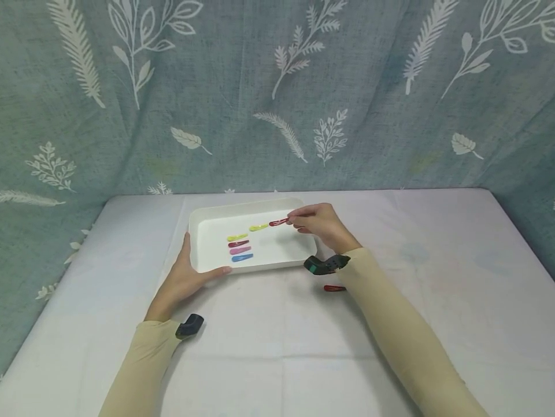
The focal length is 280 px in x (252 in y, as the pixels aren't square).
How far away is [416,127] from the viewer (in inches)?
23.46

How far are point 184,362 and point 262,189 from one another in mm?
451

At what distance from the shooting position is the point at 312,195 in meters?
0.727

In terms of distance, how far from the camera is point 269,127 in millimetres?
601

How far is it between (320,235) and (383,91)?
0.332 metres

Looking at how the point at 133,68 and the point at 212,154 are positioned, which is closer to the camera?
the point at 133,68

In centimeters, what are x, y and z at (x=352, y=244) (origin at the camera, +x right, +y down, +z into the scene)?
(12.6, 6.8, 47.3)

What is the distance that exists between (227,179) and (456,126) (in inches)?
21.07

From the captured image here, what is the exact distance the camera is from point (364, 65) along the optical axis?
504mm

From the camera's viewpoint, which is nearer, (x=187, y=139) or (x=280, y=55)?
(x=280, y=55)

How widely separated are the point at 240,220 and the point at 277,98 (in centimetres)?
31.2

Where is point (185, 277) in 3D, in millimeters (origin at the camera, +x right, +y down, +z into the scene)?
(-172, 142, 522)

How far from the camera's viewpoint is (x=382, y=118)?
0.579 m

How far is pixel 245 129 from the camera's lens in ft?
1.931

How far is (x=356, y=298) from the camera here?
44.3cm

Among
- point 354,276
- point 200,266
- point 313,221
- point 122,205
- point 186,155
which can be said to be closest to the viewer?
point 354,276

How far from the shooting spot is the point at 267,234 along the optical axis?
2.120ft

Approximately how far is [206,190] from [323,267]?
41.5 centimetres

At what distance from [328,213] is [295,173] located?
0.703 feet

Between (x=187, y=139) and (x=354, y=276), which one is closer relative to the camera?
(x=354, y=276)

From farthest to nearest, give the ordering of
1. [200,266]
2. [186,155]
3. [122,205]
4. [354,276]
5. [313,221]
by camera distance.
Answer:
[122,205] → [186,155] → [200,266] → [313,221] → [354,276]

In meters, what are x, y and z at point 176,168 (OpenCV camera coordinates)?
(-0.253, -0.110, 0.698)

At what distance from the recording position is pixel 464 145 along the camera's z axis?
2.053ft
